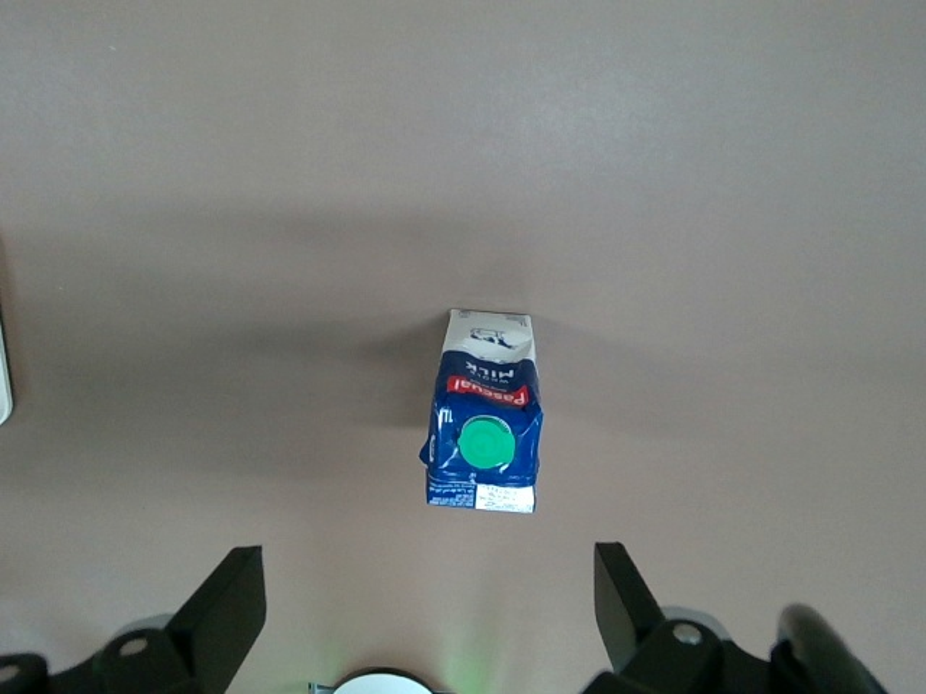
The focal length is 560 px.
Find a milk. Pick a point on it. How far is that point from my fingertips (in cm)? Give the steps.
Where the fingertips would meet: pixel (429, 553), depth ≈ 16.4 cm
Milk: pixel (485, 420), depth ≈ 34.7 cm
Forward = object depth - fingertip depth = 34.7 - 16.4 = 18.3 cm
Right of the fingertips ≈ 2.3 cm
Down from the fingertips ≈ -1.6 cm
Distance = sqrt(forward^2 + right^2 + down^2) = sqrt(18.3^2 + 2.3^2 + (-1.6)^2) = 18.5 cm
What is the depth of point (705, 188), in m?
0.49
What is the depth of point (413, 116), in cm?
47.5
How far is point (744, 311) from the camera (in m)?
0.52
